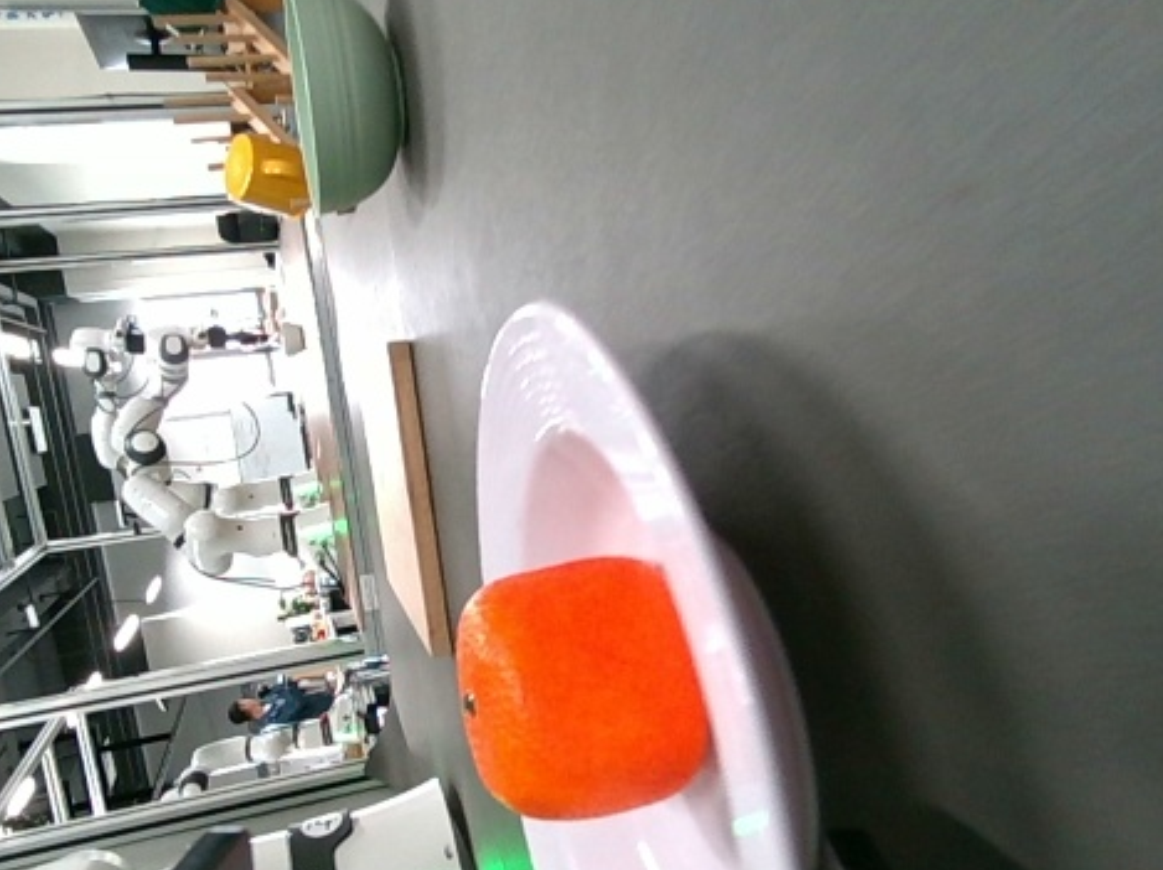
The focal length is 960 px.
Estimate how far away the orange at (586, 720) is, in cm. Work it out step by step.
Real size ~ 5.9 cm
Edge pixels: (548, 566), (610, 814)
Apparent size = sqrt((610 - 548)**2 + (814 - 566)**2) = 256 px
Depth = focal length * real size / apparent size = 960 * 5.9 / 256 = 22.1 cm
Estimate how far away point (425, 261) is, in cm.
57.6
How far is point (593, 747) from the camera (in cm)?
20.9
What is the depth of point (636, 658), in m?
0.21
